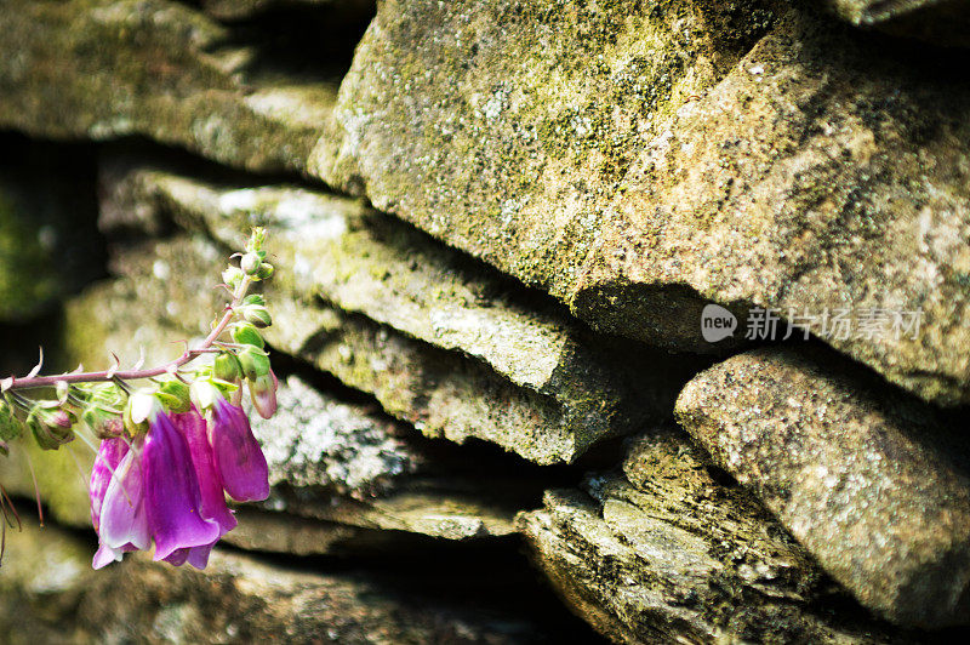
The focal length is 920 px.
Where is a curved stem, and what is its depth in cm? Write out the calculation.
Pixel: (149, 371)
Edges: (6, 388), (249, 286)
Size in pixels = sqrt((249 - 6)^2 + (388 - 286)^2) = 264 px
True size: about 8.2 cm
Distance from the camera = focal length * true size / size in pixels = 920 * 8.2 / 264 = 28.6 cm
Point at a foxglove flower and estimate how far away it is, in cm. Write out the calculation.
Pixel: (172, 491)
Edges: (157, 412), (184, 547)
Size in pixels = sqrt((184 - 157)^2 + (547 - 412)^2) = 138 px
True size: about 4.2 cm
Distance from the camera = focal length * true size / size in pixels = 920 * 4.2 / 138 = 28.0 cm
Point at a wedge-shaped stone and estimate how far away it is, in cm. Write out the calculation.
Pixel: (421, 323)
Edges: (110, 167), (663, 415)
Size in pixels = sqrt((663 - 110)^2 + (415 - 167)^2) = 606 px
True size: about 25.0 cm
Distance from the camera = focal length * true size / size in pixels = 920 * 25.0 / 606 = 38.0 cm
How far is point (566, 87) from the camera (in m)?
0.344
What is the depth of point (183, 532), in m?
0.282
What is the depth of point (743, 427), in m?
0.310
